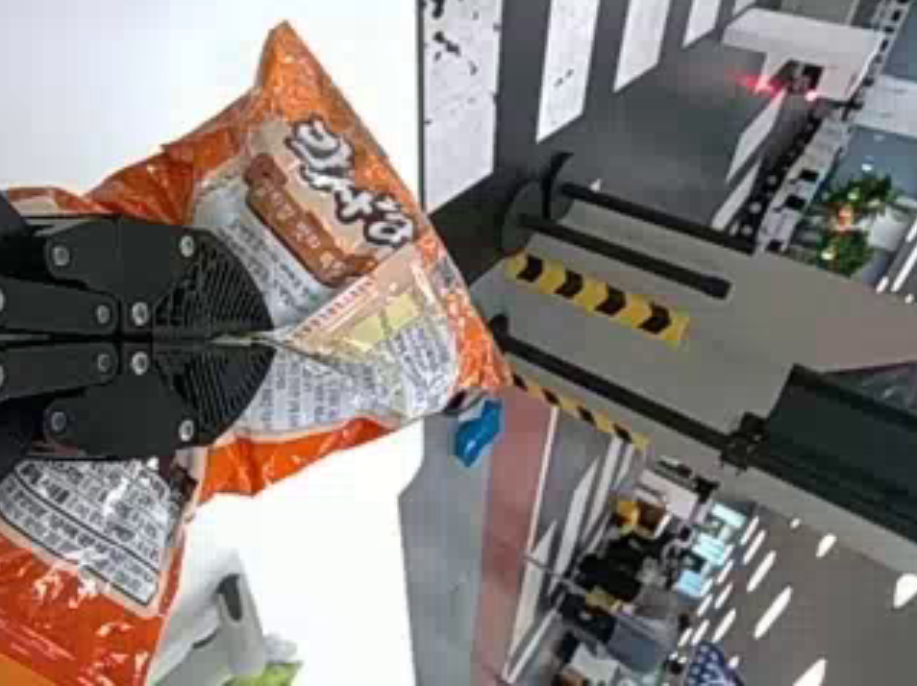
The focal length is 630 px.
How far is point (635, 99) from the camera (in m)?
3.257
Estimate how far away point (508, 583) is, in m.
5.499
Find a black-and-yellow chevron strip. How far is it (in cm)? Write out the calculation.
Pixel: (604, 301)
Edge pixels: (507, 262), (684, 331)
Span in the image = √((684 - 507)² + (331 - 262)²) = 190 px
Real span ≈ 78.2 cm
Depth = focal length × real span / span in the image = 630 × 78.2 / 190 = 259.3 cm
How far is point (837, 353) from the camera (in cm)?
233.5
